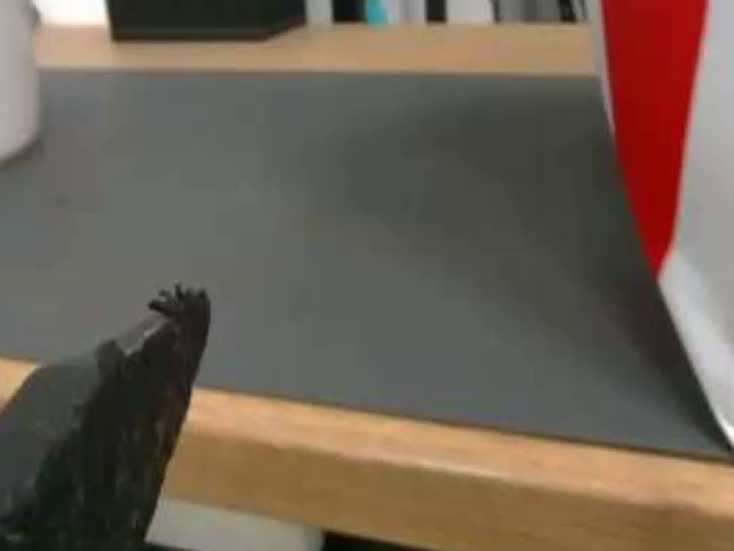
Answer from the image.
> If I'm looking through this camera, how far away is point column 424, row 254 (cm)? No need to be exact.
32 centimeters
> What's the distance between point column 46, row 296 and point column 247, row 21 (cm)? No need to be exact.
51 centimeters
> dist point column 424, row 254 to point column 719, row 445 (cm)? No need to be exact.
16 centimeters
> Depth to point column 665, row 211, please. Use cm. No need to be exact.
19 centimeters
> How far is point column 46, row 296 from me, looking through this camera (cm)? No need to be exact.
32 centimeters
